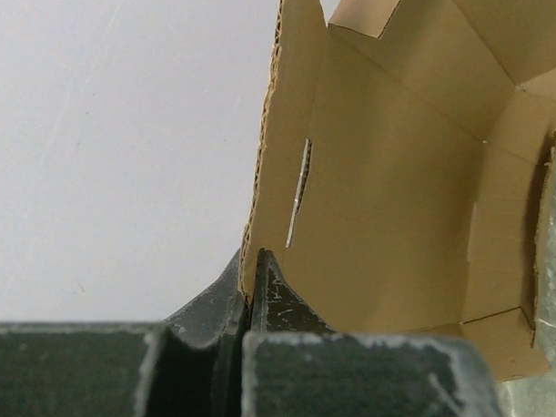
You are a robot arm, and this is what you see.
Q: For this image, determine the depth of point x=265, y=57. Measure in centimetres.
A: About 56.0 centimetres.
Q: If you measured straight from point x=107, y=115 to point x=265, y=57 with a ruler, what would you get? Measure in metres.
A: The distance is about 0.233 metres.
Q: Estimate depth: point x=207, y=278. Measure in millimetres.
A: 629 millimetres from the camera.
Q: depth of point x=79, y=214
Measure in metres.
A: 0.476 metres from the camera.
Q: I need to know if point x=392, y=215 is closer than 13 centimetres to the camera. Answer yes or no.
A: No.
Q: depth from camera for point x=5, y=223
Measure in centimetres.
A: It's roughly 43.0 centimetres from the lens.
